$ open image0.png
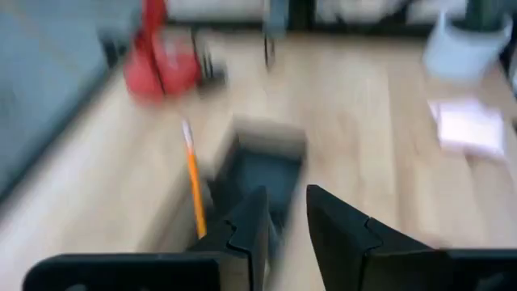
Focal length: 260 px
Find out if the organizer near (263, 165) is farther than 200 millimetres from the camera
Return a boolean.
True

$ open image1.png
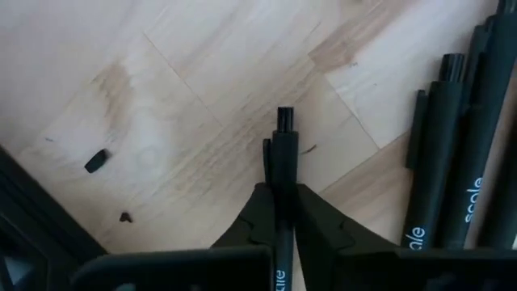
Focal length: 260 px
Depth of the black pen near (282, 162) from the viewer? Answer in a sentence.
Along the camera's viewing axis, the black pen near (282, 162) is 92 millimetres out.

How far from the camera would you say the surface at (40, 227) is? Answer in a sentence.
The range from the camera to the surface at (40, 227) is 98 millimetres.

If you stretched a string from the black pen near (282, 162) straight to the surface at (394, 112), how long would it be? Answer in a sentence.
The surface at (394, 112) lies at a distance from the black pen near (282, 162) of about 45 millimetres.

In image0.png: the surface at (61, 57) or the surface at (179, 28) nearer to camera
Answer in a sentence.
Of the surface at (61, 57) and the surface at (179, 28), the camera is closer to the surface at (179, 28).

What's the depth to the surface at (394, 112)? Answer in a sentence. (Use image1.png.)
Measured from the camera, the surface at (394, 112) is 94 millimetres away.

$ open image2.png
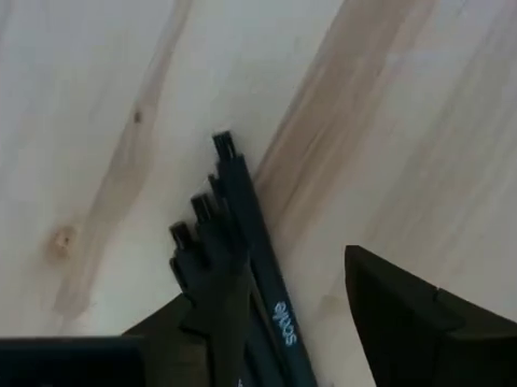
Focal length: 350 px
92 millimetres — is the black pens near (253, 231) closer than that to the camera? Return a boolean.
False

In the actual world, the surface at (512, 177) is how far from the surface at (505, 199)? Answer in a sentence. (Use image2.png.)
The distance from the surface at (512, 177) to the surface at (505, 199) is 9 millimetres.

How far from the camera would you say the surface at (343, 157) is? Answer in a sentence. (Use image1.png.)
The surface at (343, 157) appears at a camera distance of 98 millimetres.

